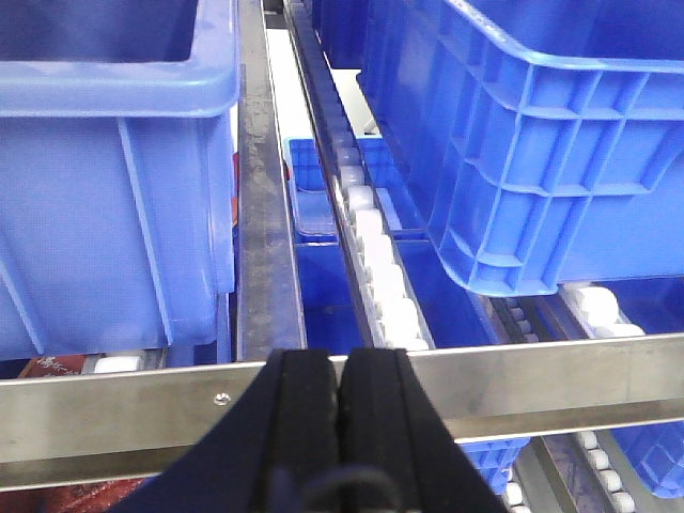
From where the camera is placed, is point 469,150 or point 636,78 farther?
point 469,150

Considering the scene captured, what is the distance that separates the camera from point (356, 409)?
0.292ft

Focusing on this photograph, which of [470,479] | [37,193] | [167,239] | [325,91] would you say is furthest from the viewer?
[325,91]

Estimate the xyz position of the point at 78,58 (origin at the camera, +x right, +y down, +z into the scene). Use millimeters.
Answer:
(-278, -194, 592)

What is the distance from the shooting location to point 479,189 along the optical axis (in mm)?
342

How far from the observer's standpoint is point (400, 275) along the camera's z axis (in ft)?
1.250

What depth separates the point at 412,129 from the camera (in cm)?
47.0

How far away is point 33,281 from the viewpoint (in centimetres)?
25.7

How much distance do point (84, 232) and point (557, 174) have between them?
0.253m

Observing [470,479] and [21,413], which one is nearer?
[470,479]

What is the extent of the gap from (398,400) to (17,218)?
0.677ft

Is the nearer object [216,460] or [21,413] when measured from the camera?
[216,460]

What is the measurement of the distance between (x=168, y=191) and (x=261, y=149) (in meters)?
0.230

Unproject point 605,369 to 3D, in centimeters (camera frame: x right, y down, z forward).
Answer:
(16.8, 8.3, 32.4)

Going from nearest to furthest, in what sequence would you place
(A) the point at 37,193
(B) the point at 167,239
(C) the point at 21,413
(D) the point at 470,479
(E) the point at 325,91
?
(D) the point at 470,479
(A) the point at 37,193
(B) the point at 167,239
(C) the point at 21,413
(E) the point at 325,91

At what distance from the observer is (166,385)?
0.280 metres

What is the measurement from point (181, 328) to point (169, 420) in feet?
0.168

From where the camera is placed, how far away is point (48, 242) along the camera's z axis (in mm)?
242

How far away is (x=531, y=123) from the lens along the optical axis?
294 millimetres

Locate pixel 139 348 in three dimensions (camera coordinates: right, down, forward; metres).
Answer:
(-0.106, 0.065, 0.297)

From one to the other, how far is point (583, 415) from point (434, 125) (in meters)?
0.229

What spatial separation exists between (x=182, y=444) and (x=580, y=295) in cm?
28.7

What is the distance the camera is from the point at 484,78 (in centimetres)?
31.3
